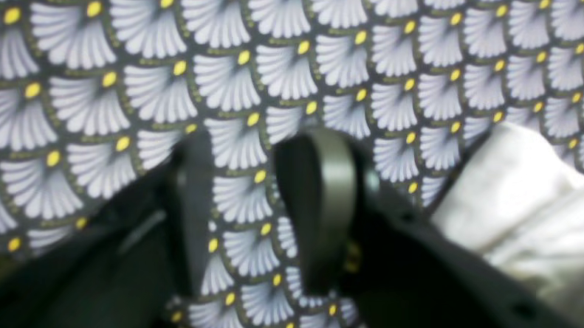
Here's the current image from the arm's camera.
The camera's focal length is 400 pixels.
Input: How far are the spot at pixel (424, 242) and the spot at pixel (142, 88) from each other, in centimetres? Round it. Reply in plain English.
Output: The direct distance between the spot at pixel (424, 242) and the spot at pixel (142, 88) works out to 13 centimeters.
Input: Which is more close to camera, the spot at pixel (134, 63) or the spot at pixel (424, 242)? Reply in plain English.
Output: Of the spot at pixel (134, 63) and the spot at pixel (424, 242), the one in front from the camera's view is the spot at pixel (424, 242).
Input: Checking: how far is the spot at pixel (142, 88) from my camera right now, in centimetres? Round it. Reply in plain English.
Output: Looking through the camera, the spot at pixel (142, 88) is about 16 centimeters away.
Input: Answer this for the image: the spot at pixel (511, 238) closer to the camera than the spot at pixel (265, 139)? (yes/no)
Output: no
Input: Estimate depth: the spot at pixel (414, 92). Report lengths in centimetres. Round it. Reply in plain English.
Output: From where the picture was taken, the spot at pixel (414, 92) is about 22 centimeters away.
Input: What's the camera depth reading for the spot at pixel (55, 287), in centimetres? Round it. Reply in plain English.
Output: As far as I can tell, the spot at pixel (55, 287) is 6 centimeters from the camera.
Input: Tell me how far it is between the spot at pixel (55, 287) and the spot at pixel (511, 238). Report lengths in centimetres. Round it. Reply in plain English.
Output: The distance from the spot at pixel (55, 287) to the spot at pixel (511, 238) is 23 centimeters.
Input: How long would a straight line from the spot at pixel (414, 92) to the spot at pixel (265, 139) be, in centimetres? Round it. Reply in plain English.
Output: From the spot at pixel (414, 92) to the spot at pixel (265, 139) it is 9 centimeters.
